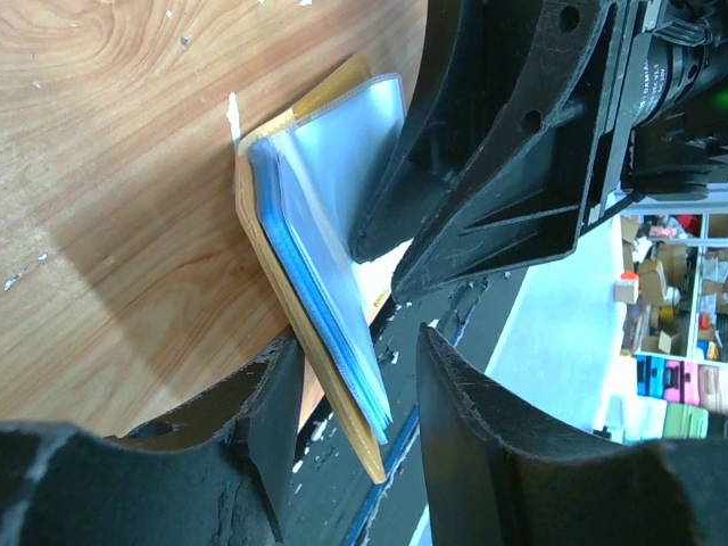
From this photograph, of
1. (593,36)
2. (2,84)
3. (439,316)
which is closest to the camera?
(2,84)

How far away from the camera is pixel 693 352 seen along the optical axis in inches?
155.36

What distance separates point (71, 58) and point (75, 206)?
0.126 feet

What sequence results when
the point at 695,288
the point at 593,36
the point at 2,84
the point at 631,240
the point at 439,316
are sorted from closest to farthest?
the point at 2,84
the point at 593,36
the point at 439,316
the point at 631,240
the point at 695,288

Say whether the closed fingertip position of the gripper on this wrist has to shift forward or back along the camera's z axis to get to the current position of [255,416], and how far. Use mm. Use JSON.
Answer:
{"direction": "back", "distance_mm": 70}

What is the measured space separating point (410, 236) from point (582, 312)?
18.44 inches

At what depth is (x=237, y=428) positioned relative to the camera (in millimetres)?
74

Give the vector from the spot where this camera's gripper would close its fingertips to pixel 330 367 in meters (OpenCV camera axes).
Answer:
(-0.010, 0.010, 0.002)

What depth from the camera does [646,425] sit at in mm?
3595

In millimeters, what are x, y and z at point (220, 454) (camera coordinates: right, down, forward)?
(-18, 23, 62)

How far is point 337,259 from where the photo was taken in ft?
0.606

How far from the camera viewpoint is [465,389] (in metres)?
0.094

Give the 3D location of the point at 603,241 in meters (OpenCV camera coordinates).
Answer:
(0.341, -0.044, 0.697)

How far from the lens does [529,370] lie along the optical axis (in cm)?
45.0

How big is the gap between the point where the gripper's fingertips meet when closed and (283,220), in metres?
0.042

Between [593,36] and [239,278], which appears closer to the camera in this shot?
[593,36]

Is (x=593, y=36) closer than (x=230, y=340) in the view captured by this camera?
Yes

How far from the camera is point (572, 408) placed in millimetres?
595

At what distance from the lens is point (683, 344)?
4015 mm

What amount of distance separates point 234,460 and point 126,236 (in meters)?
0.100

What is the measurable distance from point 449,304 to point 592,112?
168 mm

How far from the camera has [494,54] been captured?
0.631 ft

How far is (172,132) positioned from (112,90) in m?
0.020

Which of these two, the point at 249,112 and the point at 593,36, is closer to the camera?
the point at 593,36

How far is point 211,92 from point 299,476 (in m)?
0.155

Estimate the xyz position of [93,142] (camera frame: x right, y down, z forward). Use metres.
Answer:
(-0.074, -0.036, 0.134)

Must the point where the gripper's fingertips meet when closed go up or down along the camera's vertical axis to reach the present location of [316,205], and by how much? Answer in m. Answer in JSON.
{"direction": "up", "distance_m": 0.044}
